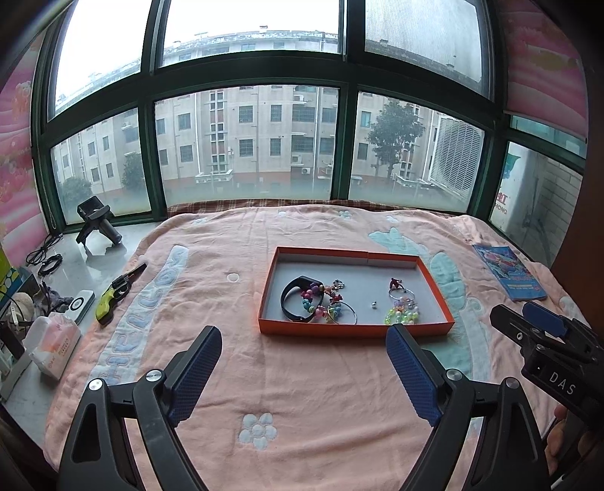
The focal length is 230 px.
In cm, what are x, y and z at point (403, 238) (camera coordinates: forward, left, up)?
(58.1, -27.1, 6.6)

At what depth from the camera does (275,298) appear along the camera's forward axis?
0.38 m

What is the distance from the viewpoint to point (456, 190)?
74.9cm

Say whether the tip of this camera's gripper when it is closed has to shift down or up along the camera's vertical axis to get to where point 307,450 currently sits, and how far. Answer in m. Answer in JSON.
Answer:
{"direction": "down", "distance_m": 0.161}

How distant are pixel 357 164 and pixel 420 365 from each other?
70.5cm

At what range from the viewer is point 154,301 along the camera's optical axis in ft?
1.17

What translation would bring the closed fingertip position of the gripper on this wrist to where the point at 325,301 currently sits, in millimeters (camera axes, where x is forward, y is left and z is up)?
(244, -38, -28)

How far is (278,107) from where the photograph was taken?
0.56 metres

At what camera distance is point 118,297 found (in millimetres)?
346

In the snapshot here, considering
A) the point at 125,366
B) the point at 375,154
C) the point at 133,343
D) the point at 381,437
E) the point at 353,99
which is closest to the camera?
the point at 381,437

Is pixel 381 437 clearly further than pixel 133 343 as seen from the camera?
No

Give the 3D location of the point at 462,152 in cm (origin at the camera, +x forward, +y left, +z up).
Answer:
(65.5, -60.7, 41.9)

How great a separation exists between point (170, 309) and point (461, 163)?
3.318 feet

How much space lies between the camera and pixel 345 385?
256 mm

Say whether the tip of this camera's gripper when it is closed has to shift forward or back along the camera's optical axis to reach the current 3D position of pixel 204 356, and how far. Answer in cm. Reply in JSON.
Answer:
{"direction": "back", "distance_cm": 4.1}

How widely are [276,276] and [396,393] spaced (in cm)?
28.6

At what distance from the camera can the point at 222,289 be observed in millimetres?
391

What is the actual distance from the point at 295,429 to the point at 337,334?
0.14 metres

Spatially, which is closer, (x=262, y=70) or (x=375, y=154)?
(x=262, y=70)

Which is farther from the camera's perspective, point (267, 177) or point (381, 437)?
point (267, 177)

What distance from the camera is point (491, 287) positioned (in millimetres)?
404

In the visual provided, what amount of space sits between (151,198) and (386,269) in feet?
2.37

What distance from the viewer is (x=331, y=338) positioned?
0.32 meters

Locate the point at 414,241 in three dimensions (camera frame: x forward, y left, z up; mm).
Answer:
(571, -298, 56)

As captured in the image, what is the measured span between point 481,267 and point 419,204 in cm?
38.2

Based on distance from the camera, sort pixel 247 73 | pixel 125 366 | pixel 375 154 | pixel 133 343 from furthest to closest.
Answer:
pixel 375 154, pixel 247 73, pixel 133 343, pixel 125 366

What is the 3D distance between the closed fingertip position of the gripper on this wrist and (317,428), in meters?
0.17
